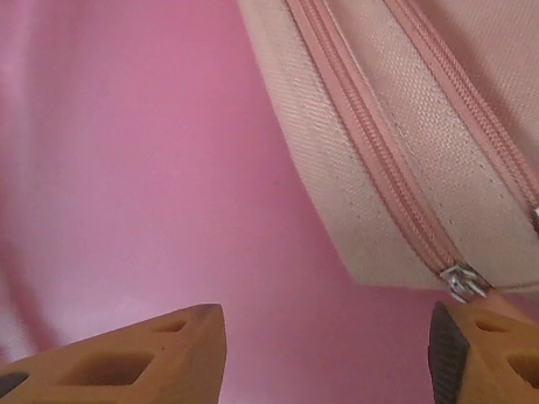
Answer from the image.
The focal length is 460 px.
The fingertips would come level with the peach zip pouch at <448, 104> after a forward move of 1.3 inches.
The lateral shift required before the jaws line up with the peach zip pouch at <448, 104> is 1.1 inches to the right.
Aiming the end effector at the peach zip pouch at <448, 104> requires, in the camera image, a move up.
